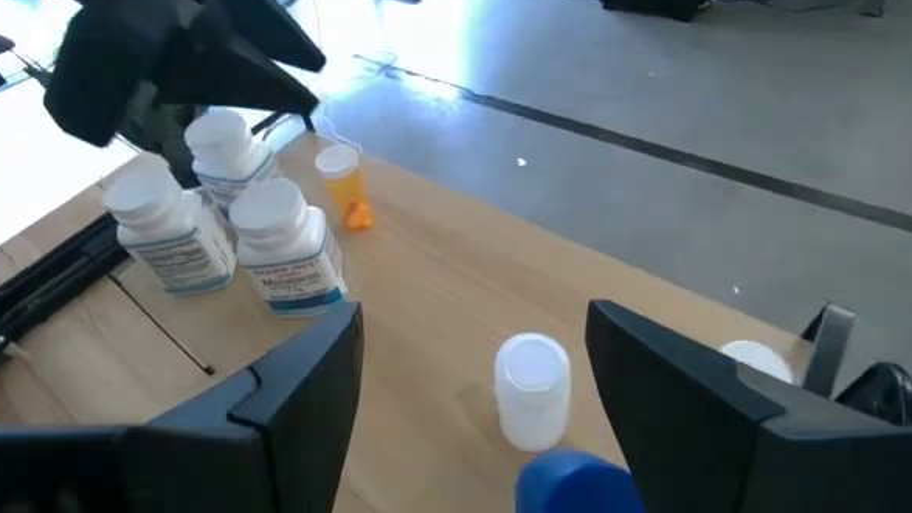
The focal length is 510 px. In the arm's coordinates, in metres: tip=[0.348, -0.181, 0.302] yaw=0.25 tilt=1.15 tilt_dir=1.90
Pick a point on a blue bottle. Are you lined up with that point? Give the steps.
Blue bottle: pixel (580, 487)
Going straight down, the gripper lands at: (511, 470)
Gap right in the image ≈ 0.021 m
Gap up in the image ≈ -0.012 m
Image right, in the arm's axes = (cos(yaw), sin(yaw)) = (cos(0.25), sin(0.25)) = (0.969, 0.247)
Image up, in the arm's axes = (-sin(yaw), cos(yaw)) = (-0.247, 0.969)
Move = gap right * image right + gap up * image up = 0.021 * (0.969, 0.247) + (-0.012) * (-0.247, 0.969) = (0.023, -0.006) m
Target = tip + move = (0.348, -0.181) + (0.023, -0.006) = (0.371, -0.187) m
Distance to move = sqrt(0.023^2 + (-0.006)^2) = 0.024 m
Lined up (within 0.02 m)? 0.024 >= 0.02, so no
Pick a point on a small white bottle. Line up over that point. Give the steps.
Small white bottle: pixel (532, 389)
Going straight down, the gripper lands at: (511, 470)
Gap right in the image ≈ 0.011 m
Gap up in the image ≈ 0.034 m
Image right, in the arm's axes = (cos(yaw), sin(yaw)) = (cos(0.25), sin(0.25)) = (0.969, 0.247)
Image up, in the arm's axes = (-sin(yaw), cos(yaw)) = (-0.247, 0.969)
Move = gap right * image right + gap up * image up = 0.011 * (0.969, 0.247) + 0.034 * (-0.247, 0.969) = (0.002, 0.036) m
Target = tip + move = (0.348, -0.181) + (0.002, 0.036) = (0.350, -0.145) m
Distance to move = sqrt(0.002^2 + 0.036^2) = 0.036 m
Lined up to begin with (within 0.02 m)? 0.036 >= 0.02, so no
